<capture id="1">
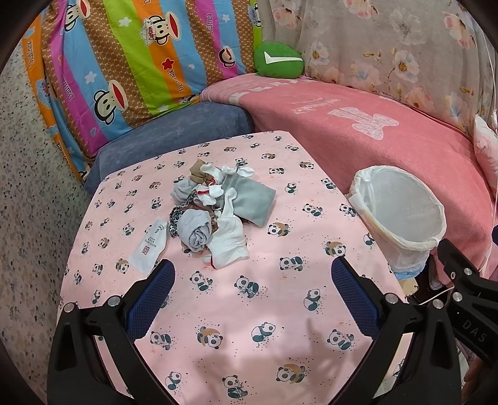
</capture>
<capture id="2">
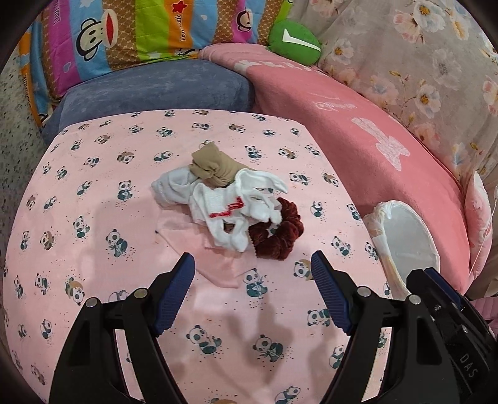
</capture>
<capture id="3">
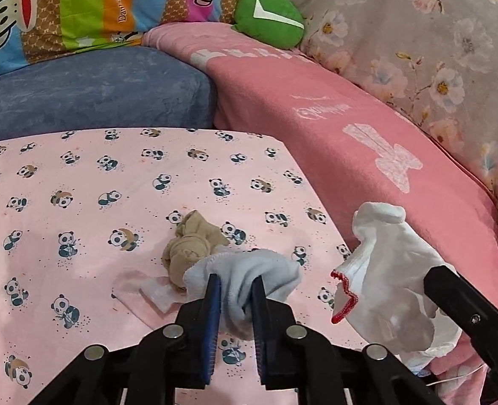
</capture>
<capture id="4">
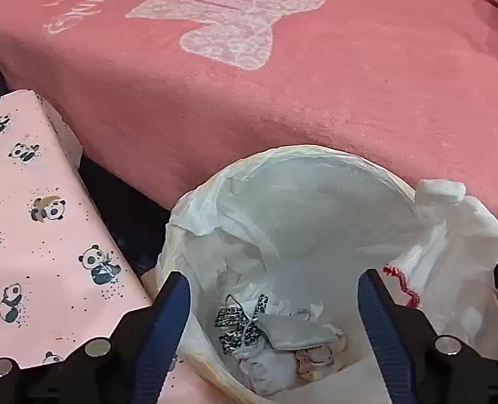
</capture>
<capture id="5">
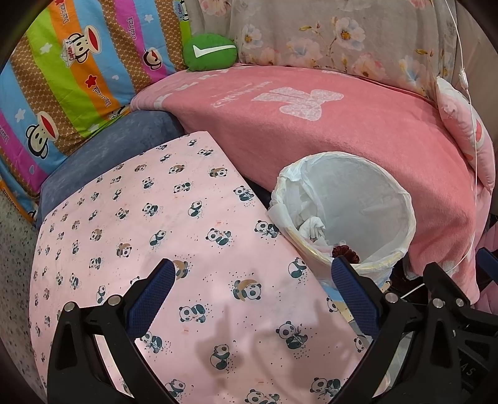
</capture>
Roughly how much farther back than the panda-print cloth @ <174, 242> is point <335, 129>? 100 mm.
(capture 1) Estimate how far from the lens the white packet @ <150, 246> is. 299 mm.
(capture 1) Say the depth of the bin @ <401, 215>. 418 mm.
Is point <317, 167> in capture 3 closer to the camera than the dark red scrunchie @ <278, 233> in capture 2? No.
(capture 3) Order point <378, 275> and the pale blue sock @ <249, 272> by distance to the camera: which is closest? The pale blue sock @ <249, 272>.
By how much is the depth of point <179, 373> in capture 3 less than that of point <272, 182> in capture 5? 466 mm.
